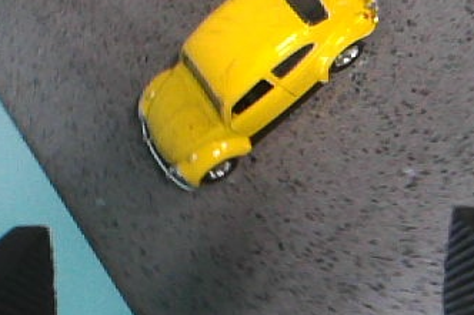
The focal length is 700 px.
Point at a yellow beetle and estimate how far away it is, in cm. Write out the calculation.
Position in the image: (293, 27)
Edges: (210, 16), (291, 105)
Span in the image = √((291 − 210)² + (105 − 16)²) = 120 px
Actual span ≈ 4.7 cm
Depth = focal length × actual span ÷ span in the image = 700 × 4.7 ÷ 120 = 27.4 cm
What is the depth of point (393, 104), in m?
0.27
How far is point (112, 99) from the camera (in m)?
0.33
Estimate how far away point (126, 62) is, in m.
0.33
